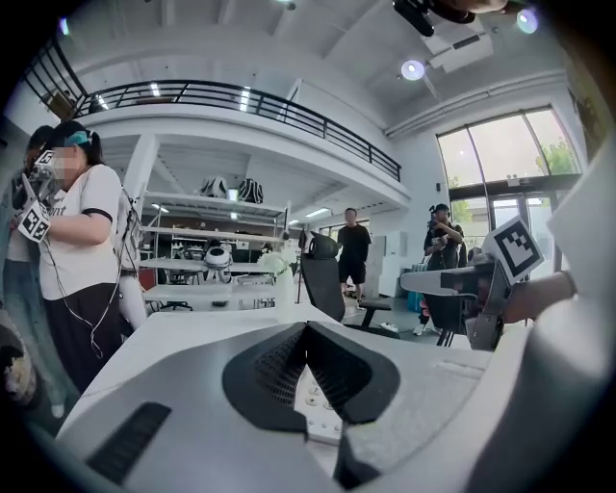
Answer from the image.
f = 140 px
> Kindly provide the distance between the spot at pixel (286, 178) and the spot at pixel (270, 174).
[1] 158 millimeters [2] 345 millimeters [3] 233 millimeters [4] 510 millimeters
[2]
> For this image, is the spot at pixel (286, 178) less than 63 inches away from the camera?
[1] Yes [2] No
[2]
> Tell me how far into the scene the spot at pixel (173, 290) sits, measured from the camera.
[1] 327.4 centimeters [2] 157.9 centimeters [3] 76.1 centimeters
[2]
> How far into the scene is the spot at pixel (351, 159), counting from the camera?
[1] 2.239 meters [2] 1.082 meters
[1]
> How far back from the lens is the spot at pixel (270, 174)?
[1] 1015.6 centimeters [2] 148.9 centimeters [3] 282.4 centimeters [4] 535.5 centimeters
[3]
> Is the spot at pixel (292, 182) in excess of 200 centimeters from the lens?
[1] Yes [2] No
[1]
